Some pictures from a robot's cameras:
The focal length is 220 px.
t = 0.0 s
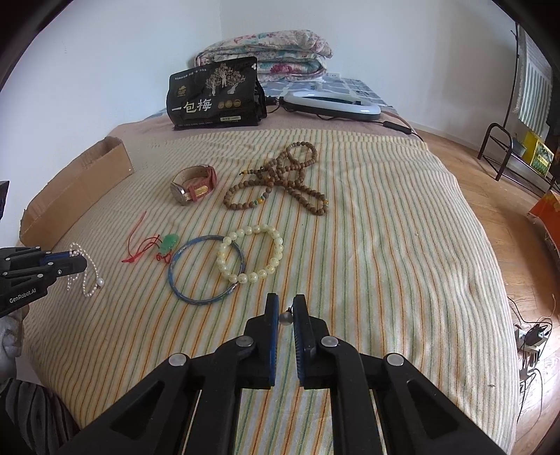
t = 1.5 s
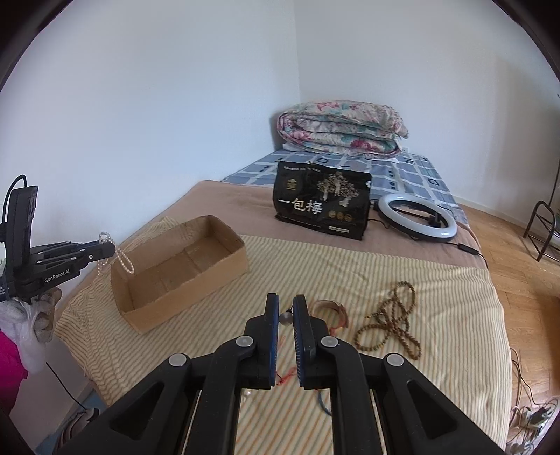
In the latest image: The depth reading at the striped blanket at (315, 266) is 0.41 meters.
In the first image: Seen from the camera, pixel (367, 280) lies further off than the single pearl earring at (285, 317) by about 0.05 meters.
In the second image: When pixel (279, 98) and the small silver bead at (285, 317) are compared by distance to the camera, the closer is the small silver bead at (285, 317).
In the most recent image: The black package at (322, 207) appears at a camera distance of 0.49 meters.
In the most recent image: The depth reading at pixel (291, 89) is 1.27 meters.
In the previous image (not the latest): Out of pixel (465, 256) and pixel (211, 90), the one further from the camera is pixel (211, 90).
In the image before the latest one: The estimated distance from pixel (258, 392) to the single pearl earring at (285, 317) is 0.06 meters.
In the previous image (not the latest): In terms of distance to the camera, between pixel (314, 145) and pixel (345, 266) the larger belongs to pixel (314, 145).
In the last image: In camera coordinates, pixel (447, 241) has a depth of 0.44 meters.
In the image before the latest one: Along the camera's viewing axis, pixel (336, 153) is 0.29 meters out.
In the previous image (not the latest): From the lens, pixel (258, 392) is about 0.11 meters away.
